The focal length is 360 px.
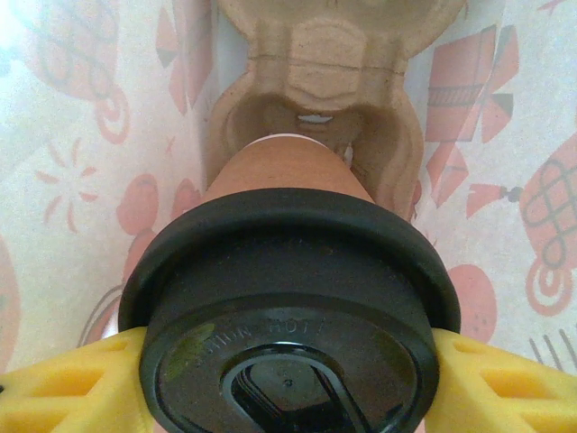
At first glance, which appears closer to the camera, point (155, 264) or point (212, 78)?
point (155, 264)

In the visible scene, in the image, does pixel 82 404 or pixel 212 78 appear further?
pixel 212 78

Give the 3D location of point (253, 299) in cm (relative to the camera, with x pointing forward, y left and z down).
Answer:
(6.4, 0.5, 1.5)

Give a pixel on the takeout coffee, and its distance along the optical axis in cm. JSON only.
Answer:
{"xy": [290, 167], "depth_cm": 12.0}

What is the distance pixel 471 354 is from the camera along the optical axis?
0.250ft

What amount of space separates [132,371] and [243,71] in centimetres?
16.7

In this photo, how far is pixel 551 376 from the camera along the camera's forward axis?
0.222 ft

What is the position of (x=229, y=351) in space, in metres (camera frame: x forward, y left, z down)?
(0.072, 0.011, 0.027)

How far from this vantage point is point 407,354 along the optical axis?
0.072 meters

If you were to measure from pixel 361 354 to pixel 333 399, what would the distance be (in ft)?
0.052

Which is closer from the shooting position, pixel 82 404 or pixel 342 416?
pixel 82 404

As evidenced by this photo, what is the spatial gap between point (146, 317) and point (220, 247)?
31 mm

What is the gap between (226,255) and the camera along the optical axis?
0.073 m

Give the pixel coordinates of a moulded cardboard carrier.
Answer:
(315, 63)

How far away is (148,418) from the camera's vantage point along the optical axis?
0.280 ft

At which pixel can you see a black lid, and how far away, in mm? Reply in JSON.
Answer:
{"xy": [288, 298], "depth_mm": 63}

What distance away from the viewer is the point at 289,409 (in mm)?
83

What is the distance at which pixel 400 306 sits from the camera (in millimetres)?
70

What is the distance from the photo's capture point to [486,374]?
68 mm
